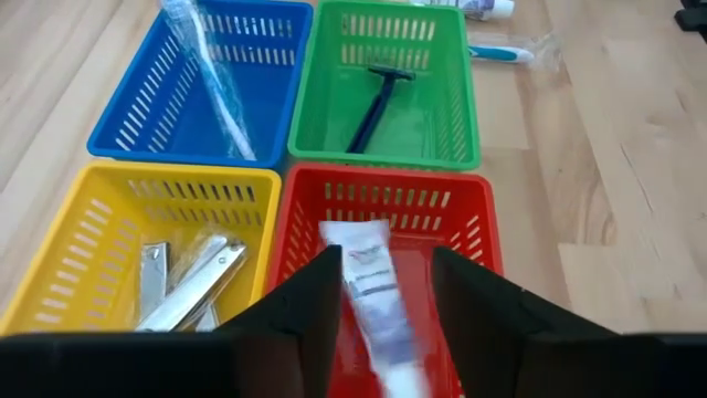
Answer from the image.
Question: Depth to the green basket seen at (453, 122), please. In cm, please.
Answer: The camera sees the green basket seen at (453, 122) at a depth of 25 centimeters.

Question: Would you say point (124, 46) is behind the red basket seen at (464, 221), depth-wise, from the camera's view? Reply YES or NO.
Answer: YES

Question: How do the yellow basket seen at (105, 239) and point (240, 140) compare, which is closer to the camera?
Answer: In the comparison between the yellow basket seen at (105, 239) and point (240, 140), the closer to the camera is the yellow basket seen at (105, 239).

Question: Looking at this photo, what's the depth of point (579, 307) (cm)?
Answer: Point (579, 307) appears at a camera distance of 22 centimeters.

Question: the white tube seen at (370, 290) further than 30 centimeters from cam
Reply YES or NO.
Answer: NO

